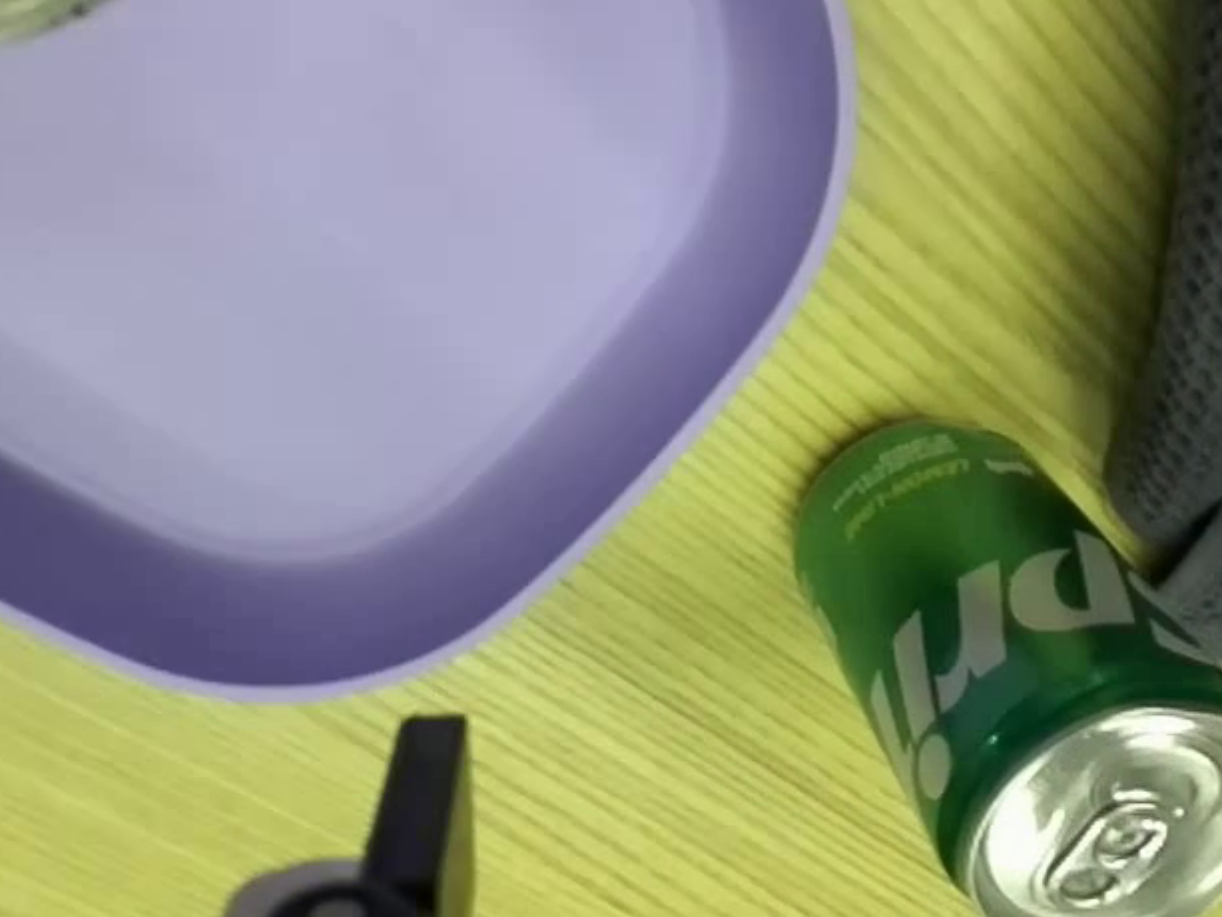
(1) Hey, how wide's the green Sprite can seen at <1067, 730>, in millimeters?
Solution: 59mm
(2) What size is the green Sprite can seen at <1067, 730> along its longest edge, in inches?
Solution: 4.4in
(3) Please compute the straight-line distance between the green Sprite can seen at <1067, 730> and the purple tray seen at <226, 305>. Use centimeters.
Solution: 17.0cm
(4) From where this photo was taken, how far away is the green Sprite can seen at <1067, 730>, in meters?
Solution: 0.239m
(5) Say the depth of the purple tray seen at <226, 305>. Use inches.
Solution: 10.9in
